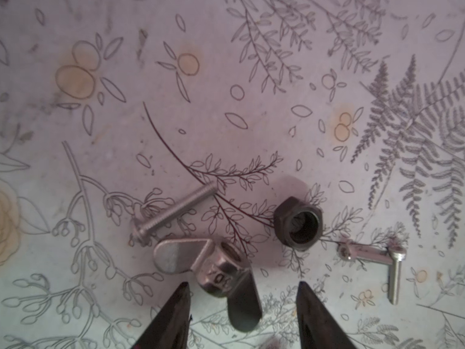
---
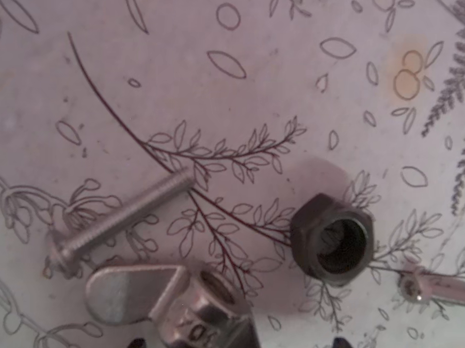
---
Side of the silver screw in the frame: left.
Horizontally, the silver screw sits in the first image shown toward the left.
